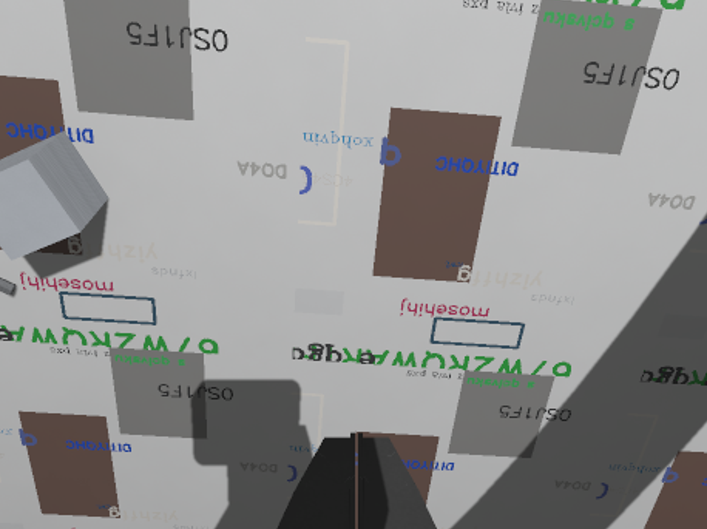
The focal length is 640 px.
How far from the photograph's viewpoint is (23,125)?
0.31 m

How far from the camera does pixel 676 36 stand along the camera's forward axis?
11.42 inches

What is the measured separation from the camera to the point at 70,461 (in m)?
0.43

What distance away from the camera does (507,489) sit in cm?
44.0

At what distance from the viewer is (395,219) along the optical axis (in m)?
0.34

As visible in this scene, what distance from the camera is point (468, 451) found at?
42.2 centimetres

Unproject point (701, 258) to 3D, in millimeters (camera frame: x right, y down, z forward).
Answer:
(190, -4, 348)

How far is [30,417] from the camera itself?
0.41 m

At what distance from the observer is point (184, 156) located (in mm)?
321

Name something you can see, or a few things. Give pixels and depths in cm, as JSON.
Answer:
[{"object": "block", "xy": [36, 196], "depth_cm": 29.1}]
